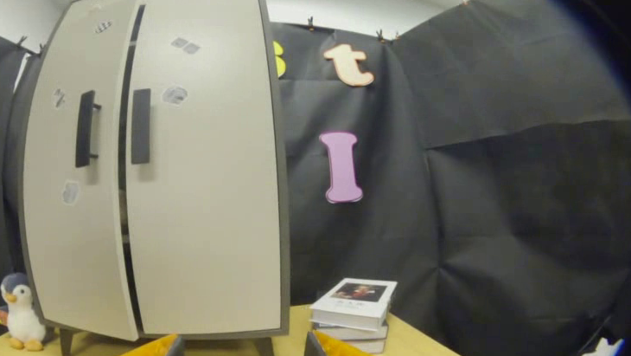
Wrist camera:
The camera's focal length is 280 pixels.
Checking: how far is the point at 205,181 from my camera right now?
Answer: about 39.7 centimetres
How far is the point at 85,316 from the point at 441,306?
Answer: about 130.4 centimetres
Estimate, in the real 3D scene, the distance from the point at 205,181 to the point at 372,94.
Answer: about 96.1 centimetres
